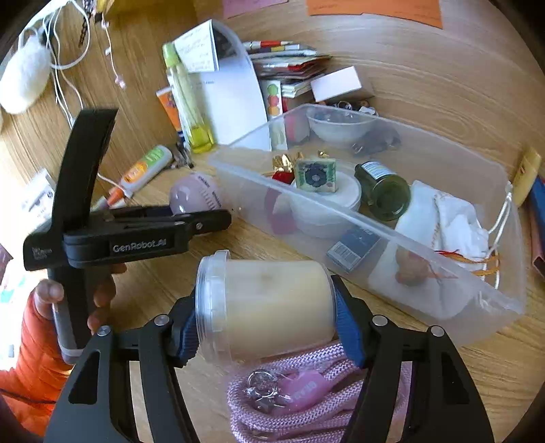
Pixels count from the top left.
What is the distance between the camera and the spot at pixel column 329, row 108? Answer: 21.8 cm.
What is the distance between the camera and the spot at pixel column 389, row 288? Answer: 12.1 cm.
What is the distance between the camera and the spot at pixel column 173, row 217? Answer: 13.3 cm.
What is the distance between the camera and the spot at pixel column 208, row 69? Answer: 20.0 cm.
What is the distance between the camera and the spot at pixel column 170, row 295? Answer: 17.3 cm.
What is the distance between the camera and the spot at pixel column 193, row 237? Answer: 21.8 cm.
